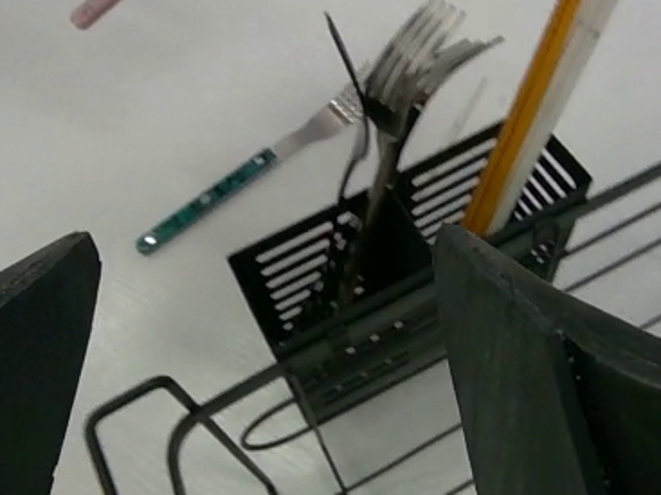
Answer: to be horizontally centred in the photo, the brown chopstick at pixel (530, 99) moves left.
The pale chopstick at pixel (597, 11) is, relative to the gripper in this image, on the right.
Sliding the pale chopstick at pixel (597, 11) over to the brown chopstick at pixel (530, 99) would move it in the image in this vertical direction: down.
